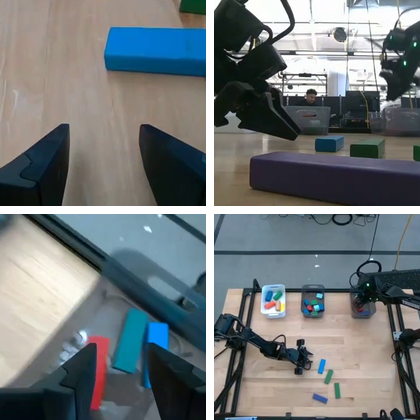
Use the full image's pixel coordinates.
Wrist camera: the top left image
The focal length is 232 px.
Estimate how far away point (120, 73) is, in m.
0.142
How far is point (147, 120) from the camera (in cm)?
12.3
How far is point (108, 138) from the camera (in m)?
0.121
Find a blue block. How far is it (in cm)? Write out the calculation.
Location: (177, 52)
Edge pixels: (177, 74), (178, 28)
Apparent size = sqrt((178 - 177)^2 + (74 - 28)^2) = 46 px
Actual size ≈ 2.7 cm
Distance from the camera = focal length * actual size / apparent size = 232 * 2.7 / 46 = 13.6 cm
